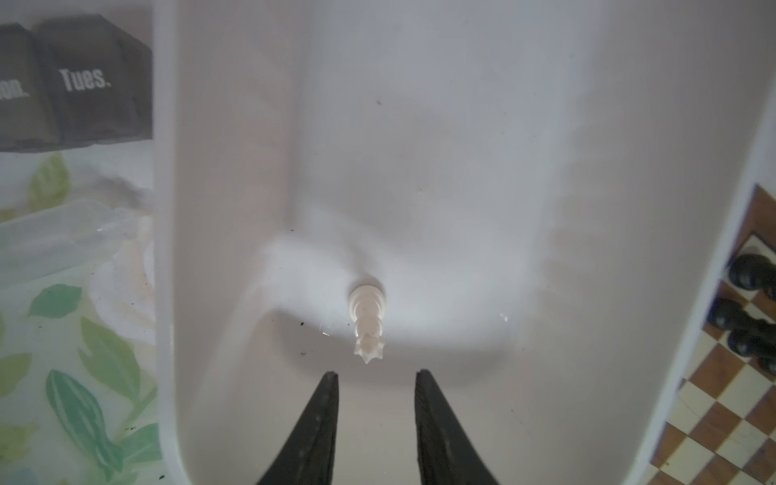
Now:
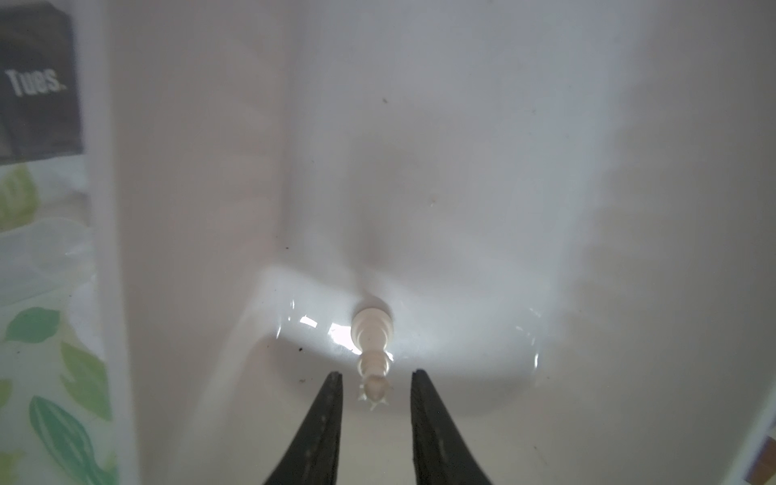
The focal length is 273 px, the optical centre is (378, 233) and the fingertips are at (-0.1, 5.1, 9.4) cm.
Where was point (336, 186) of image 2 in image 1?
[335, 174]
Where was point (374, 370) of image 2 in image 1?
[368, 331]
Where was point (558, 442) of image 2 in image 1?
[531, 402]
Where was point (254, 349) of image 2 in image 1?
[260, 323]
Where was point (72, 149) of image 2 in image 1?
[113, 137]
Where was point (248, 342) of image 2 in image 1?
[255, 316]
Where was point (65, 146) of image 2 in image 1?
[106, 134]
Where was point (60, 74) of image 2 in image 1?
[106, 73]
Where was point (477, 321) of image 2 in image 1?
[460, 298]
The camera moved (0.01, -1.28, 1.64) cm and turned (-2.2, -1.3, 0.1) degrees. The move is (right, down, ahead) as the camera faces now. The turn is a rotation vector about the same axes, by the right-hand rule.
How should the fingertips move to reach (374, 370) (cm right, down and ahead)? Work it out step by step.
In image 1: (368, 331)
Lens distortion: small
Corrected for the turn = (368, 331) rotated by (2.2, 1.3, -0.1) degrees = (374, 319)
Shift in y = 319 - 370 = -51 px
Pixels from centre = 319 - 233 = 86 px
Depth = (focal length * move down - pixels from centre * move ahead) / shift = (273 * (-1.28) - 86 * 1.64) / (-51) = (-349.44 - 141.04) / (-51) = -490.48 / (-51) = 9.6 cm
Right of the camera ~ -0.2 cm
Down from the camera ~ 4.5 cm
From the fingertips = (right, down, depth) - fingertips = (-0.2, 4.5, 9.6) - (-0.1, 5.1, 9.4) = (-0.1, -0.6, 0.2) cm
Would closing now pinch that exact spot? yes
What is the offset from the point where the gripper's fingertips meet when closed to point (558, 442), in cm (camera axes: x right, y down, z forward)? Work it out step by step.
In image 1: (531, 402)
Lens distortion: small
Corrected for the turn = (531, 402) rotated by (2.2, 1.3, -0.1) degrees = (536, 390)
Shift in y = 390 - 442 = -52 px
Pixels from centre = 390 - 233 = 157 px
Depth = (focal length * move down - pixels from centre * move ahead) / shift = (273 * (-1.28) - 157 * 1.64) / (-52) = (-349.44 - 257.48) / (-52) = -606.92 / (-52) = 11.7 cm
Right of the camera ~ 7.7 cm
Down from the camera ~ 8.4 cm
From the fingertips = (right, down, depth) - fingertips = (7.7, 8.4, 11.7) - (-0.1, 5.1, 9.4) = (7.8, 3.3, 2.3) cm
Would closing now pinch that exact spot? no
